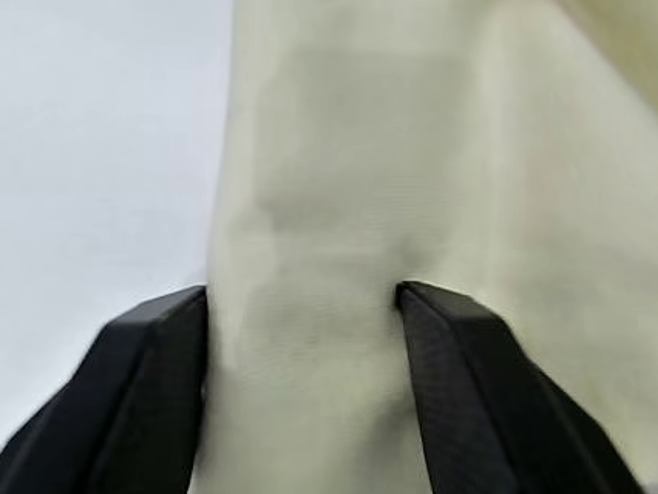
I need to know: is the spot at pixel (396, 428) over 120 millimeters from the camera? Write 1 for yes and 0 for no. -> 0
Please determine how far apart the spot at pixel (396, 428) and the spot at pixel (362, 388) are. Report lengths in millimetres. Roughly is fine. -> 11
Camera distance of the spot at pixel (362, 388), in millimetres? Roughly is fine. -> 85
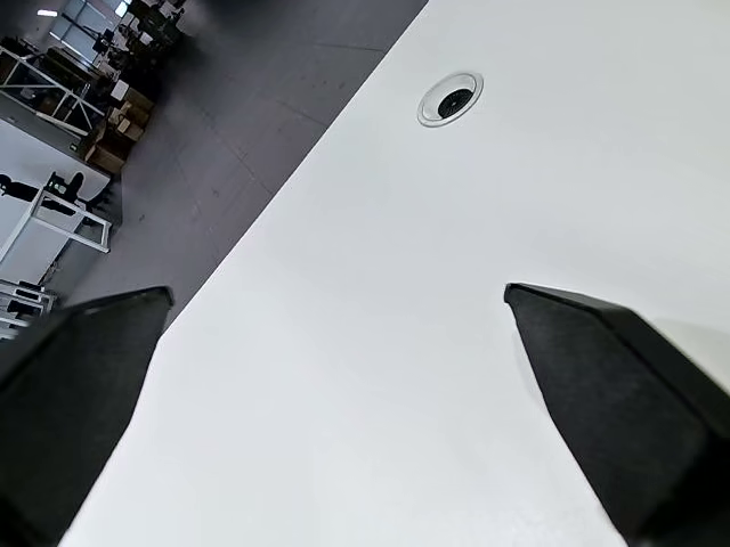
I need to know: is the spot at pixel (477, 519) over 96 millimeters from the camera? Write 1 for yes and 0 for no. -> 1
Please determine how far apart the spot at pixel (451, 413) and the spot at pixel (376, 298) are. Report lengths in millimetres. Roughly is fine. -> 117
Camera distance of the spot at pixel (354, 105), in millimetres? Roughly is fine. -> 469
